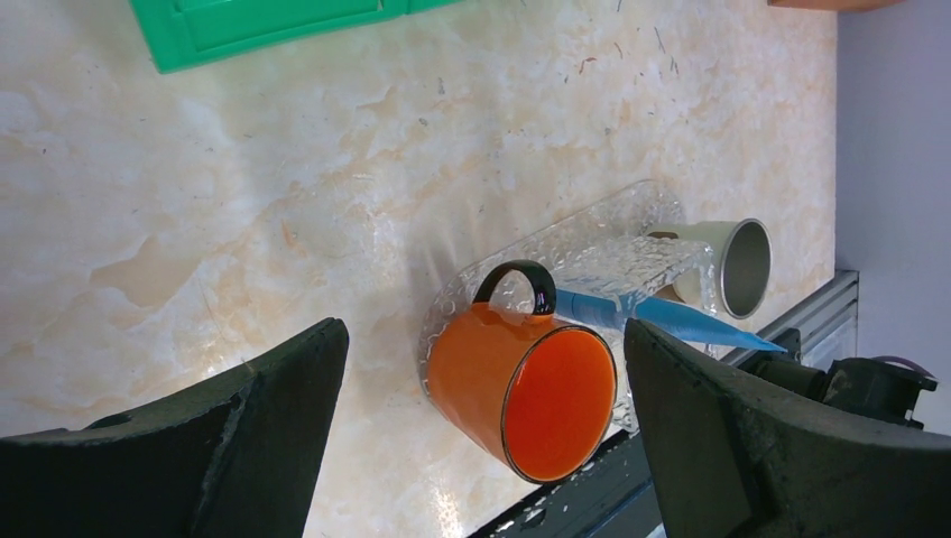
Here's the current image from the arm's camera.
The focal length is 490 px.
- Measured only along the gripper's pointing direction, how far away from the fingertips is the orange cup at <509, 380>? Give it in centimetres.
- 3.1 cm.
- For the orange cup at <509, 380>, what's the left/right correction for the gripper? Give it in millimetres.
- Right by 13 mm.
